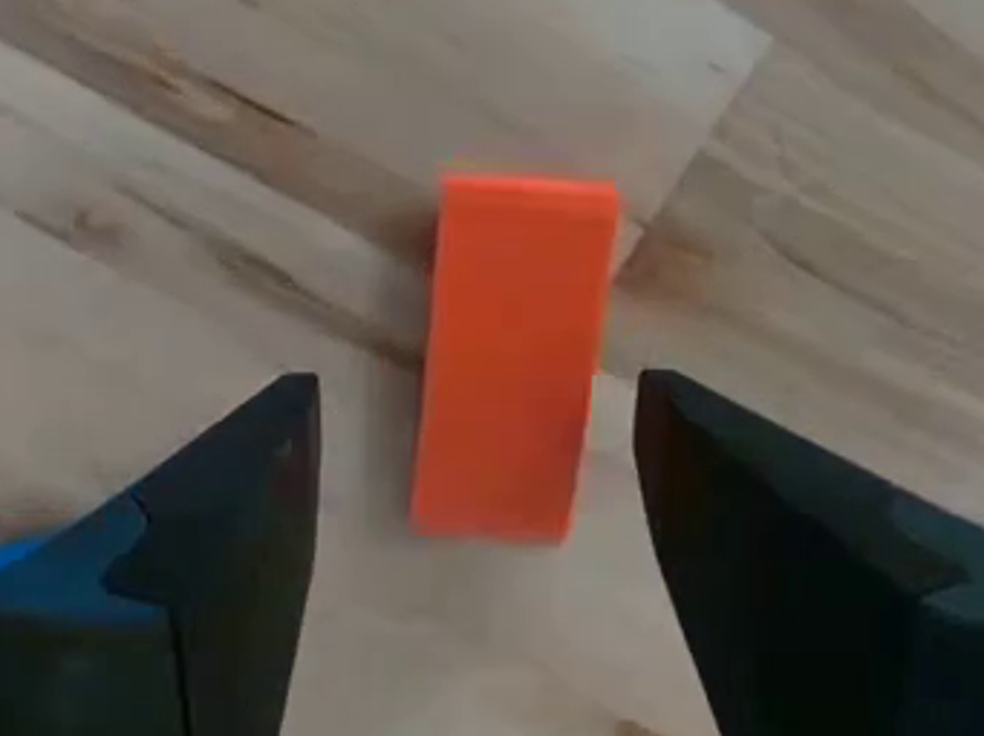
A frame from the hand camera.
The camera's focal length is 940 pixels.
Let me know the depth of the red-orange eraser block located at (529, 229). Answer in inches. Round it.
about 4 in

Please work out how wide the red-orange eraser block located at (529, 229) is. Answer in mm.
about 20 mm

